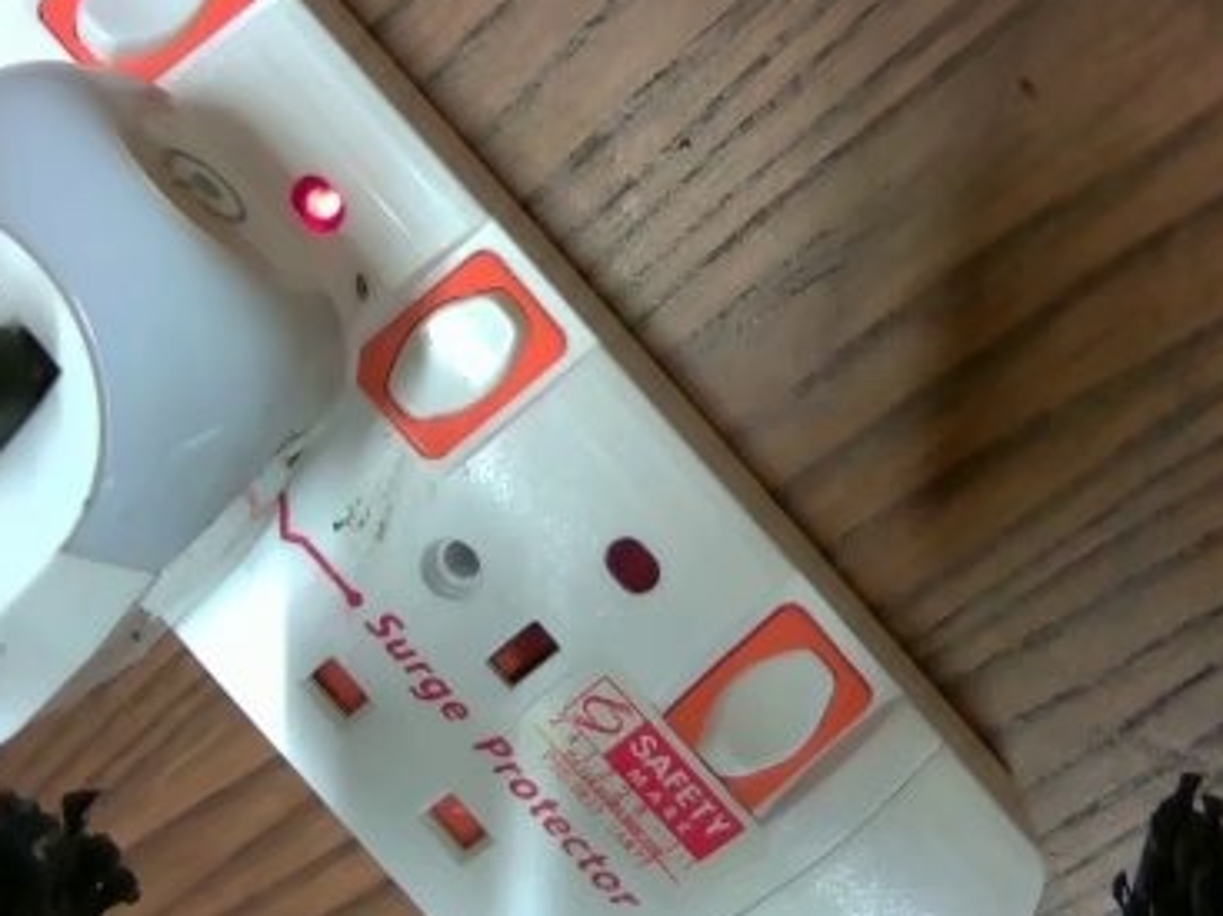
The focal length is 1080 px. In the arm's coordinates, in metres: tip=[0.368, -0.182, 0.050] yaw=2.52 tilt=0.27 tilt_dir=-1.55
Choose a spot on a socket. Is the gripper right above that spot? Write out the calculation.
Socket: pixel (554, 637)
Where the gripper would land: (659, 708)
Error right in the picture ≈ -0.012 m
Error up in the picture ≈ 0.007 m
Picture right, in the arm's axes = (cos(yaw), sin(yaw)) = (cos(2.52), sin(2.52)) = (-0.813, 0.582)
Picture up, in the arm's axes = (-sin(yaw), cos(yaw)) = (-0.582, -0.813)
Move = error right × picture right + error up × picture up = -0.012 × (-0.813, 0.582) + 0.007 × (-0.582, -0.813) = (0.006, -0.013) m
Goal = tip + move = (0.368, -0.182) + (0.006, -0.013) = (0.374, -0.195) m
Distance to move = √(0.006² + (-0.013)²) = 0.014 m
Lined up (within 0.02 m)? 0.014 < 0.02, so yes
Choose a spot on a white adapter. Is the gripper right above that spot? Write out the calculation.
White adapter: pixel (24, 471)
Where the gripper would land: (659, 708)
Error right in the picture ≈ -0.052 m
Error up in the picture ≈ 0.033 m
Picture right, in the arm's axes = (cos(yaw), sin(yaw)) = (cos(2.52), sin(2.52)) = (-0.813, 0.582)
Picture up, in the arm's axes = (-sin(yaw), cos(yaw)) = (-0.582, -0.813)
Move = error right × picture right + error up × picture up = -0.052 × (-0.813, 0.582) + 0.033 × (-0.582, -0.813) = (0.023, -0.057) m
Goal = tip + move = (0.368, -0.182) + (0.023, -0.057) = (0.391, -0.239) m
Distance to move = √(0.023² + (-0.057)²) = 0.061 m
Lined up (within 0.02 m)? 0.061 ≥ 0.02, so no
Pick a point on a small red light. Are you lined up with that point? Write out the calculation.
Small red light: pixel (321, 198)
Where the gripper would land: (659, 708)
Error right in the picture ≈ -0.039 m
Error up in the picture ≈ 0.058 m
Picture right, in the arm's axes = (cos(yaw), sin(yaw)) = (cos(2.52), sin(2.52)) = (-0.813, 0.582)
Picture up, in the arm's axes = (-sin(yaw), cos(yaw)) = (-0.582, -0.813)
Move = error right × picture right + error up × picture up = -0.039 × (-0.813, 0.582) + 0.058 × (-0.582, -0.813) = (-0.002, -0.070) m
Goal = tip + move = (0.368, -0.182) + (-0.002, -0.070) = (0.366, -0.252) m
Distance to move = √((-0.002)² + (-0.070)²) = 0.070 m
Lined up (within 0.02 m)? 0.070 ≥ 0.02, so no
